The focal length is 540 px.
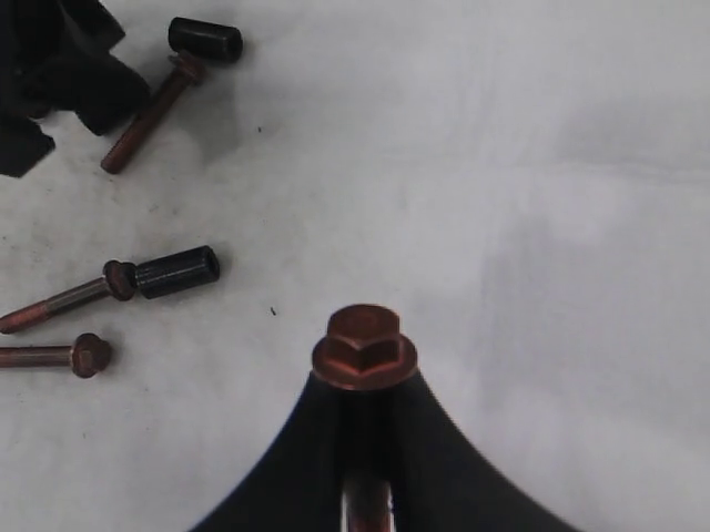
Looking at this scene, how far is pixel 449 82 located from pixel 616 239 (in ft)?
0.35

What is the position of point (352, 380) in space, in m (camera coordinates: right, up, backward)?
(-0.001, -0.024, -0.095)

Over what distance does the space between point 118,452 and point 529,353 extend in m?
0.19

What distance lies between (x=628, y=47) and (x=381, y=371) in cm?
23.8

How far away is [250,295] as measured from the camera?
0.844 ft

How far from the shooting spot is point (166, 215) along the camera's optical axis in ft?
0.89

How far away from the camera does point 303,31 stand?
0.28m

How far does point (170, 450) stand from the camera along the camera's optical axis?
9.69 inches

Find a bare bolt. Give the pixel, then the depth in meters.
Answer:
[57,356], 0.250 meters

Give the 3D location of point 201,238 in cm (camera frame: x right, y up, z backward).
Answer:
(-7.6, 0.2, -26.6)

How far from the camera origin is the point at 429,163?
261 mm

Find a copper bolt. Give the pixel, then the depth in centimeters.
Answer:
[364,346], 9.4 centimeters

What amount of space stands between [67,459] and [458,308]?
0.19m

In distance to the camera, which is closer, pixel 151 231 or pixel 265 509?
pixel 265 509

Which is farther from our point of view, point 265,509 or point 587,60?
point 587,60

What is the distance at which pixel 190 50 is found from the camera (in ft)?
0.92

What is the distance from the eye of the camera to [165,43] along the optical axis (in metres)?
0.29

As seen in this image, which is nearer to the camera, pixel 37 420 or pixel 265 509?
pixel 265 509

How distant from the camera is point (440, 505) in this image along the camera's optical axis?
0.227ft
